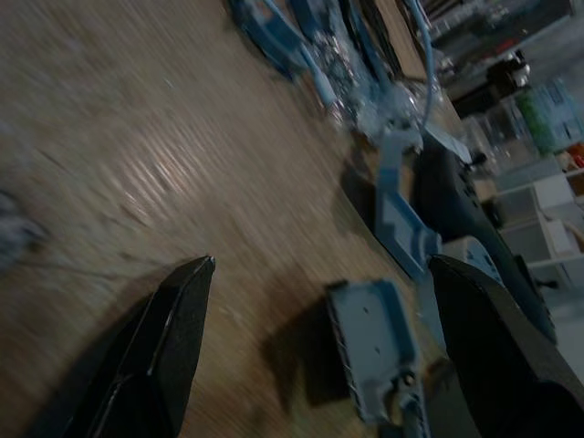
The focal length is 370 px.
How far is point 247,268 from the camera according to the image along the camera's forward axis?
128mm

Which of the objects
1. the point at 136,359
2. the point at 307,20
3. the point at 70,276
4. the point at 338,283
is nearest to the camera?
the point at 136,359

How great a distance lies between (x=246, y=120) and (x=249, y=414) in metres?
0.112

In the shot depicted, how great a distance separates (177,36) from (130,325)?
0.376 feet

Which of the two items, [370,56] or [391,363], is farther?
[370,56]

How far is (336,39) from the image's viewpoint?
10.52 inches

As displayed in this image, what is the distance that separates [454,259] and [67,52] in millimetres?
124

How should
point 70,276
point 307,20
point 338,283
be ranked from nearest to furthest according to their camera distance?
point 70,276
point 338,283
point 307,20

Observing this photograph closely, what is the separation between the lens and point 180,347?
0.253ft

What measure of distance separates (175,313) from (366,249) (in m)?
0.143

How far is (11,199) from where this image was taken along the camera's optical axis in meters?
0.082

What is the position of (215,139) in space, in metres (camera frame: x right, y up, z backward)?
(-0.028, 0.028, -0.139)

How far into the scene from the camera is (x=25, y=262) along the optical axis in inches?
3.18

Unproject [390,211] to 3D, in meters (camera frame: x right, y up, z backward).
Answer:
(0.061, 0.002, -0.226)

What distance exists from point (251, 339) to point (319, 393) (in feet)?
0.119

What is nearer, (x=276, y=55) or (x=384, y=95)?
(x=276, y=55)

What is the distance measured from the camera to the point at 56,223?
8.8cm

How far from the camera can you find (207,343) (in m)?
0.106

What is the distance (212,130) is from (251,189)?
1.06 inches

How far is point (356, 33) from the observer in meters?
0.296

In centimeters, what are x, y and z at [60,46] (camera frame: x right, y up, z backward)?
(-6.5, 4.7, -10.2)

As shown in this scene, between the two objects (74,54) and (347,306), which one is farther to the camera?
(347,306)

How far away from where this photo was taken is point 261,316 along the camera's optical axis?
125mm
